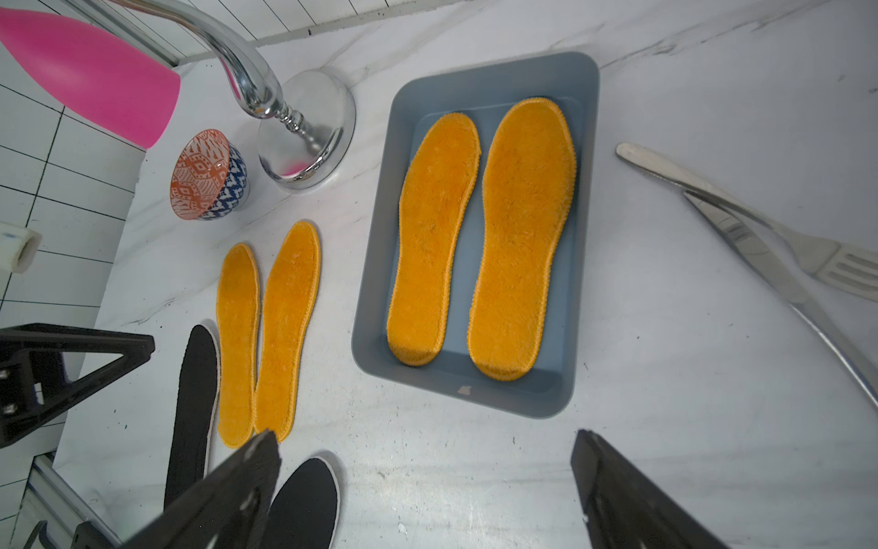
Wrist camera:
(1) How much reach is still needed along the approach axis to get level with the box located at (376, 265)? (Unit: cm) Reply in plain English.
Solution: In the gripper's forward direction, the gap from the tips to the box located at (376, 265) measures 21.4 cm.
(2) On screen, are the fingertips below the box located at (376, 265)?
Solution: Yes.
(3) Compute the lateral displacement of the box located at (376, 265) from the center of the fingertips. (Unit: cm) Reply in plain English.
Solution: Lining my fingers up with the box located at (376, 265) takes a sideways move of 5.3 cm to the left.
